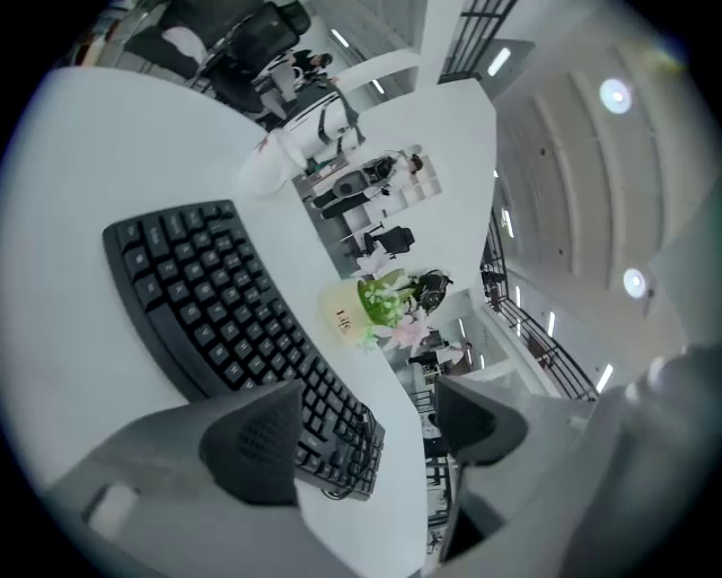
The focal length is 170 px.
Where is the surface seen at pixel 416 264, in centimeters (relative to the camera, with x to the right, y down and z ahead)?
(95.9, -52.2, 305.7)

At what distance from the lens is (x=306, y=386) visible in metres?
0.199

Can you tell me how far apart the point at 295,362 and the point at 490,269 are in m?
5.562

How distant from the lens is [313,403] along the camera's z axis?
195 mm

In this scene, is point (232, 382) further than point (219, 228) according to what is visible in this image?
No

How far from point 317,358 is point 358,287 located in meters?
0.140

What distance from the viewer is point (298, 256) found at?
0.296 metres

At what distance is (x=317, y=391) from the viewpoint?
0.695 feet

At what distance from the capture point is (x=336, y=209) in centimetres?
214.7

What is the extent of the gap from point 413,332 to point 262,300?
210 mm

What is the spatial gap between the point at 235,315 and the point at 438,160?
3.201m

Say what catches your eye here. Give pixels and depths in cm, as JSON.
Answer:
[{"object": "keyboard", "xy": [214, 304], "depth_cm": 13.0}]

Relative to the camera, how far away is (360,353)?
0.386m

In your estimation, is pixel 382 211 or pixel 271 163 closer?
pixel 271 163

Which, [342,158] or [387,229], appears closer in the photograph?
[342,158]

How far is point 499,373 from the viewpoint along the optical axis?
9.220ft

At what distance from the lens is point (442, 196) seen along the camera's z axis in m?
2.440

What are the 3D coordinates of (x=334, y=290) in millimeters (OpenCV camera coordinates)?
(-56, -4, 306)
